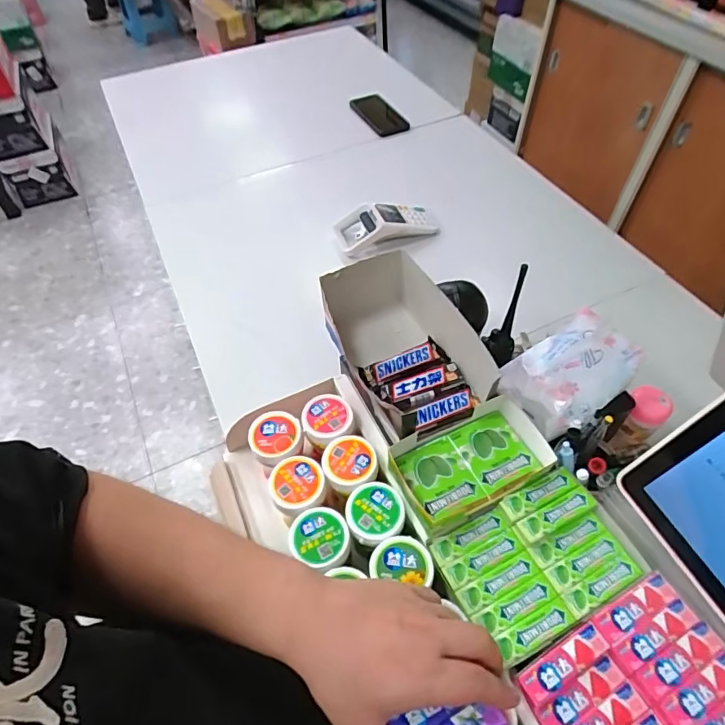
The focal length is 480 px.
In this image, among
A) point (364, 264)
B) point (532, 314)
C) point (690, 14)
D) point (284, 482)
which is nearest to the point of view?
point (284, 482)

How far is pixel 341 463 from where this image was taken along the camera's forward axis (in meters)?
0.472

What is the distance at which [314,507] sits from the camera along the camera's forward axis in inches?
17.83

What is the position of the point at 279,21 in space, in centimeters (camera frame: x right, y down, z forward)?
(-40.7, -168.0, 237.4)

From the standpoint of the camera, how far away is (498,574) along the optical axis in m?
0.411

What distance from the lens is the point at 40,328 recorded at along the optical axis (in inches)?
72.54

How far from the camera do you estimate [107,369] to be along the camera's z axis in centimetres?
171.0

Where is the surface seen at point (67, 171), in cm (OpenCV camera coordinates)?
(-133.0, -86.0, 216.9)

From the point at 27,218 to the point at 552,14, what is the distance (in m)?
2.340

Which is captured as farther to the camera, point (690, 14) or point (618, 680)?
point (690, 14)

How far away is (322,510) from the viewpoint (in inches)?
17.58

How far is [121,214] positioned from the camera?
2.227 m

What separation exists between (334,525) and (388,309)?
10.65 inches

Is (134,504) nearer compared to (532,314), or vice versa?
(134,504)

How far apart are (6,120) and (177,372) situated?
1283mm

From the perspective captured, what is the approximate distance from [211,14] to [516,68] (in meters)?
1.344

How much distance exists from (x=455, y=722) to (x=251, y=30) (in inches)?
95.74

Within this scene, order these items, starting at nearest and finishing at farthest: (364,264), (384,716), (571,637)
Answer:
(384,716) < (571,637) < (364,264)

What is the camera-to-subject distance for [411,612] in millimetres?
327

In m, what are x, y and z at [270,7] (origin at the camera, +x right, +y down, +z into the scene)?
(-0.417, -1.600, 2.173)

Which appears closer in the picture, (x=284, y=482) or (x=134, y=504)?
(x=134, y=504)

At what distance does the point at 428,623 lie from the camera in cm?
32.5

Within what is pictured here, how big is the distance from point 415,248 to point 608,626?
2.041 feet
